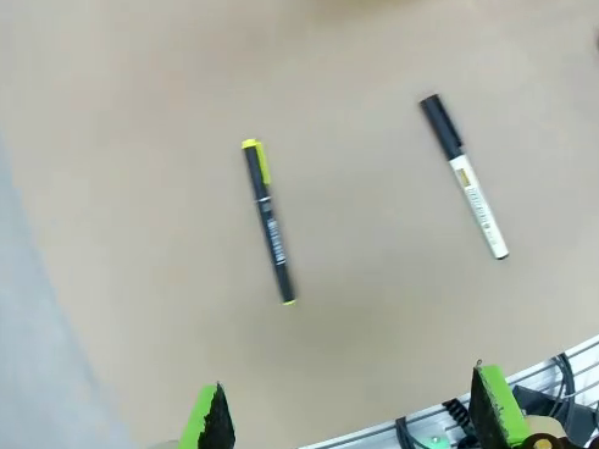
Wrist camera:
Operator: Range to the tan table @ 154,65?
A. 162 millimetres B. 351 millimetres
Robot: B
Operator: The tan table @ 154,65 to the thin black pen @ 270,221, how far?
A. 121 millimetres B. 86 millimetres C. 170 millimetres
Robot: C
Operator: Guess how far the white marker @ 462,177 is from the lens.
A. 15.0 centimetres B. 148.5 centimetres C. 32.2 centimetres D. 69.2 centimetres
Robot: C
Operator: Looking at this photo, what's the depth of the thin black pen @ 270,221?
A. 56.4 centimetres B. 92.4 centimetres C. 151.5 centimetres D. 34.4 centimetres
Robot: D
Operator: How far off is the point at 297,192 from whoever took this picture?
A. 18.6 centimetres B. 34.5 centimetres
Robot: B
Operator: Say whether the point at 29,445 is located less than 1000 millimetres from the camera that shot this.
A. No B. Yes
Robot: A
